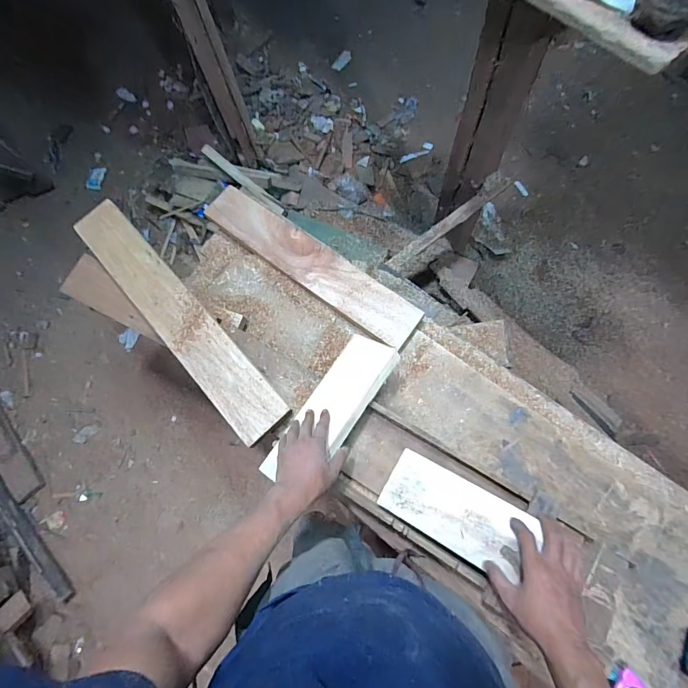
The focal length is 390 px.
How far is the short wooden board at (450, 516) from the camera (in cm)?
63.7
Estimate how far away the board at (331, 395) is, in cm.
71.2
